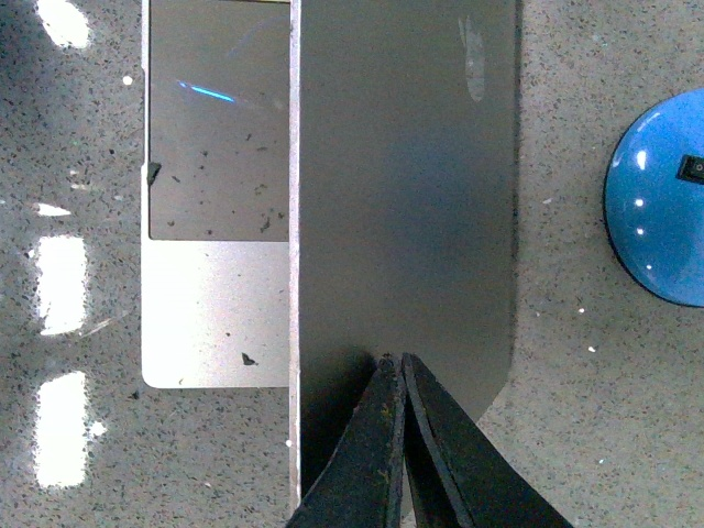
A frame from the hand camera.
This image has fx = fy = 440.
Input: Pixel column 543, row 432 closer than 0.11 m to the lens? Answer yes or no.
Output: no
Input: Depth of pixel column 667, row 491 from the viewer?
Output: 288 mm
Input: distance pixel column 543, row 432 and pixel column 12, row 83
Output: 374 mm
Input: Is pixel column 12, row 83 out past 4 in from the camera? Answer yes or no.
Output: yes
